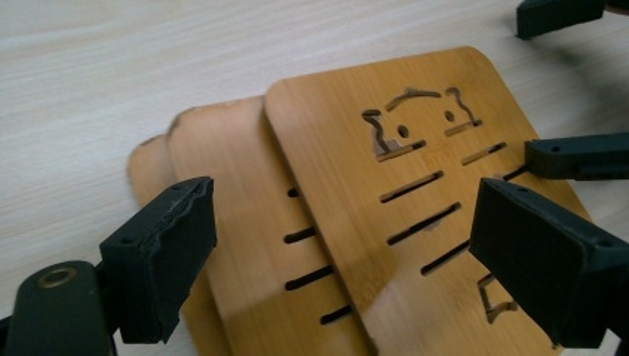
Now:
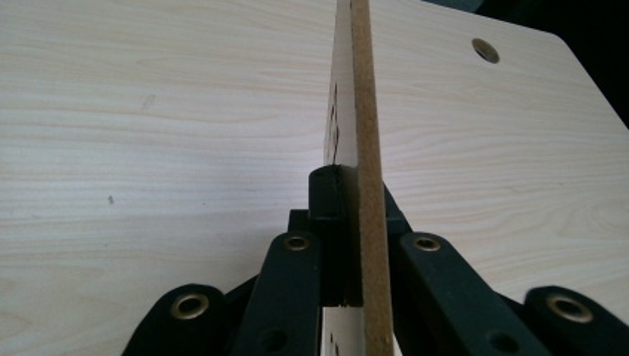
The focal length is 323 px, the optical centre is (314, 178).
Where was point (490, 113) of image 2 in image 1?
out of view
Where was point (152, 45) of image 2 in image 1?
out of view
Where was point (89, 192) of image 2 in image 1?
out of view
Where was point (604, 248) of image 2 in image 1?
out of view
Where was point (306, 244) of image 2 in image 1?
on the gripper
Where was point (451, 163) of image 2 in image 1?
out of view
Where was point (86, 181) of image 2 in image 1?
out of view
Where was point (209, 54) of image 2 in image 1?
out of view
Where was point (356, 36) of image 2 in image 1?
out of view
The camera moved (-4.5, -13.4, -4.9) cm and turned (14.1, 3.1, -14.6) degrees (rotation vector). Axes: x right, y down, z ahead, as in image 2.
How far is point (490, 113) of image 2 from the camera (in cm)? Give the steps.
Same point in image 1: out of view, so can't triangulate
Depth: about 40.3 cm
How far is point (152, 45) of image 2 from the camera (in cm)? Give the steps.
Same point in image 1: out of view, so can't triangulate
Depth: about 26.9 cm
